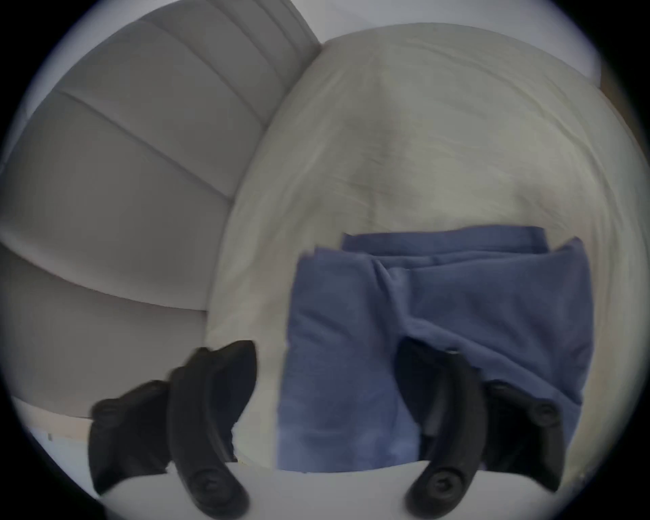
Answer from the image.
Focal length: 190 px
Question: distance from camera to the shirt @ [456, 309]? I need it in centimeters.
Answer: about 10.5 cm

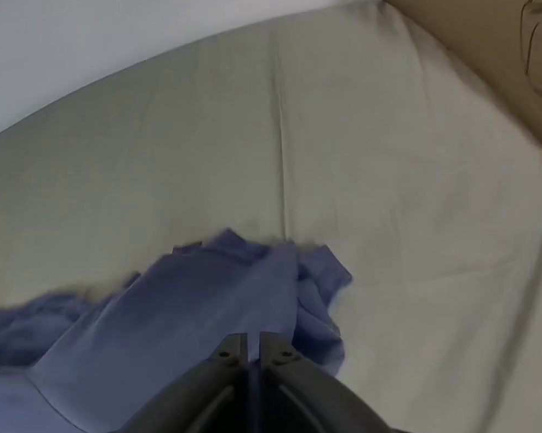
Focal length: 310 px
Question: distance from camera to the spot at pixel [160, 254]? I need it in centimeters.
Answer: about 30.2 cm

